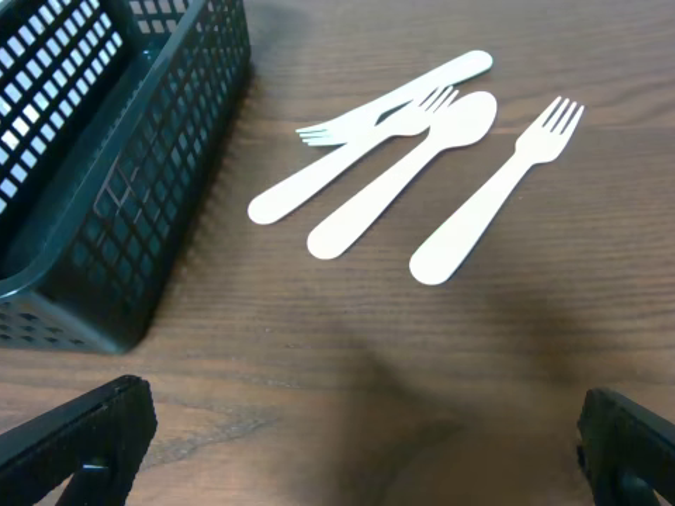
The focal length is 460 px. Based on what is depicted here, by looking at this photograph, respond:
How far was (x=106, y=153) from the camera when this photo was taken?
0.621 ft

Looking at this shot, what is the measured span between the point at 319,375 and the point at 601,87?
27.3 centimetres

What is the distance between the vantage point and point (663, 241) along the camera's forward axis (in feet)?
0.753

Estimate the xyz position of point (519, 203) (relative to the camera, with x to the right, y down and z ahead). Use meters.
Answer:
(0.104, -0.029, 0.255)

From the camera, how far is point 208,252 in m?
0.262

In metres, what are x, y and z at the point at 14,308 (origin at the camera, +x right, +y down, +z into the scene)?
(-0.116, 0.020, 0.169)

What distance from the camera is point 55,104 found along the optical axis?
1.011 feet

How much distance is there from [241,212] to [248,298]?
0.061 metres

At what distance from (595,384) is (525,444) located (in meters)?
0.043

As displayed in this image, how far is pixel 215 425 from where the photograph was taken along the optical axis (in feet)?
0.673

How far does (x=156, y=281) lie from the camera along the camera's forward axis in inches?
9.53

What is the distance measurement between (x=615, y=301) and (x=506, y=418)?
8.2 centimetres

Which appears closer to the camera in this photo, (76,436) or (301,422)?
(76,436)

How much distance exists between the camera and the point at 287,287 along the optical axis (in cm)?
24.2

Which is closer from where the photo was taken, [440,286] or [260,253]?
[440,286]

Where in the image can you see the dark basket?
(58, 197)

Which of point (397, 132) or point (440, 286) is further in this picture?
point (397, 132)

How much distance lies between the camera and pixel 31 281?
0.155m
